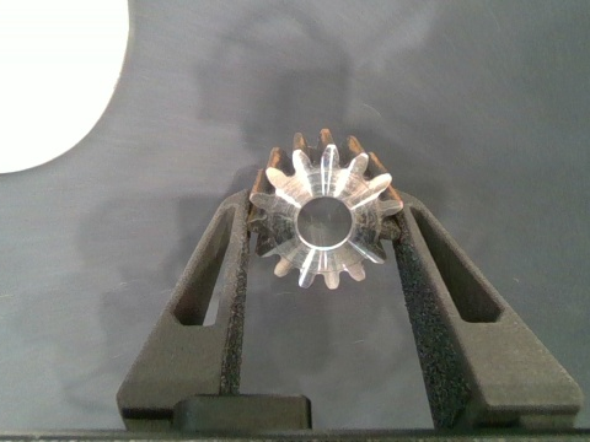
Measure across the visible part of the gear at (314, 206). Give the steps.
True size ≈ 3.6 cm
Endpoints: (255, 187), (380, 229)
Size in the image = √((380 - 255)² + (229 - 187)²) = 132 px
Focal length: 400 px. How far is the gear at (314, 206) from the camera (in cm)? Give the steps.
Depth = focal length · true size / size in the image = 400 · 3.6 / 132 = 10.9 cm
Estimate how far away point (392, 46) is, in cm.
15.9
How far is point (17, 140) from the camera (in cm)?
16.6
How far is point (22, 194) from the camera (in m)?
0.18
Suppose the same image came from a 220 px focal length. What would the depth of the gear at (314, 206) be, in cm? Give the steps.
Depth = focal length · true size / size in the image = 220 · 3.6 / 132 = 6.0 cm
